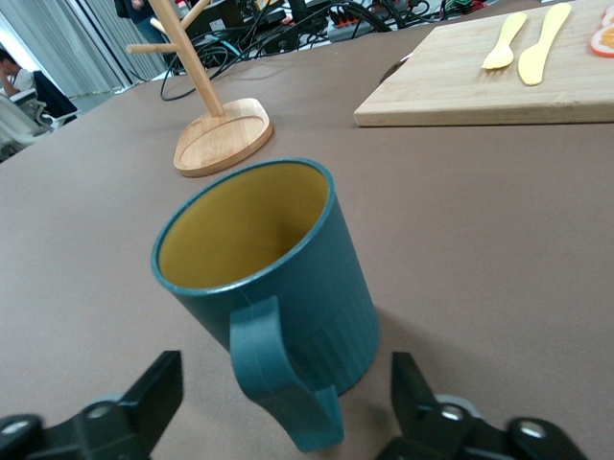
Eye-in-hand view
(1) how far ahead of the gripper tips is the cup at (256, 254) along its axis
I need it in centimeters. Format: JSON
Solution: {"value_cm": 4.7}
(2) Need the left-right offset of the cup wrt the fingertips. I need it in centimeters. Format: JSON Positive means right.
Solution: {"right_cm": -1.9}
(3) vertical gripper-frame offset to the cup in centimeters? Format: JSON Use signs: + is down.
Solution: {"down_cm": -4.7}
